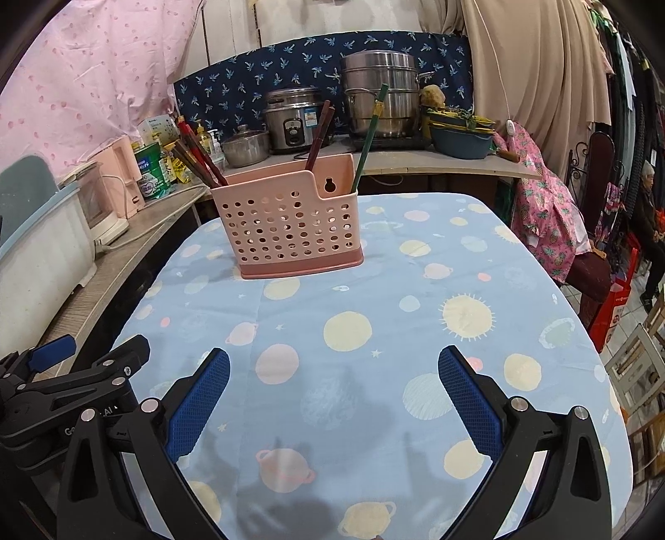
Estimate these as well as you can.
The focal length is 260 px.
### What distance is there between the point at <124, 258> and the point at <300, 60>?
[A] 1061 mm [B] 483 mm [C] 2329 mm [D] 220 mm
[A]

### Of the two, the point at <181, 420> and the point at <397, 104>, which one is farther back?
[A] the point at <397, 104> [B] the point at <181, 420>
[A]

### Seen from the camera, which is farther off, the point at <194, 187> or the point at <145, 368>?
[A] the point at <194, 187> [B] the point at <145, 368>
[A]

### depth of the point at <124, 258>
[A] 46 mm [B] 185 mm [C] 93 mm [D] 370 mm
[D]

### Say the depth of the point at <249, 459>.
[A] 81 mm [B] 174 mm [C] 376 mm [D] 811 mm
[B]

### What's the depth to the point at <300, 60>?
[A] 531 mm [B] 821 mm [C] 343 mm
[B]

